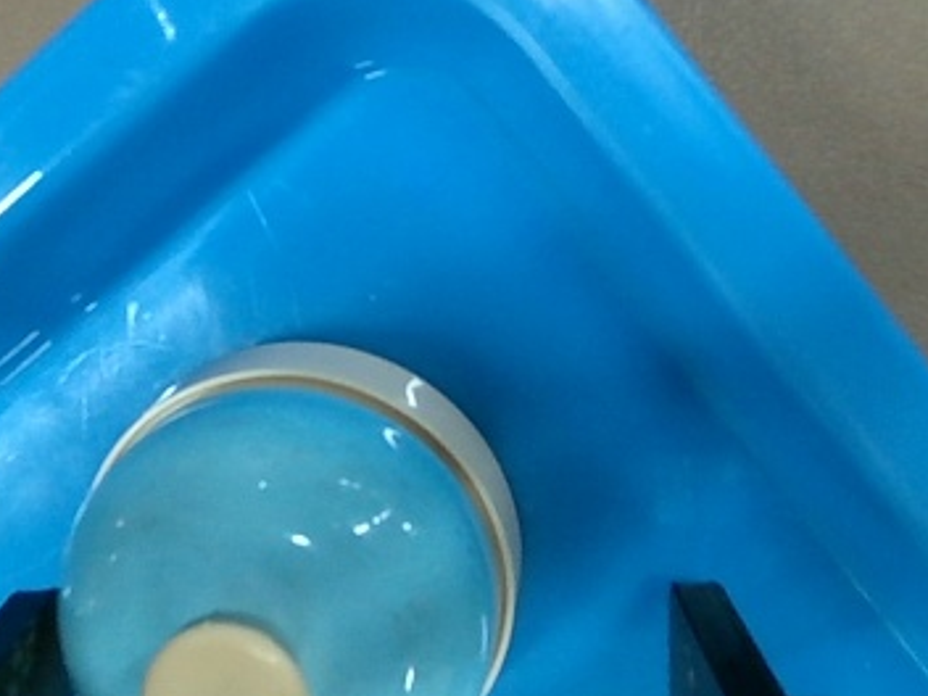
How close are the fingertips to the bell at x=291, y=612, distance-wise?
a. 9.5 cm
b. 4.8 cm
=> b
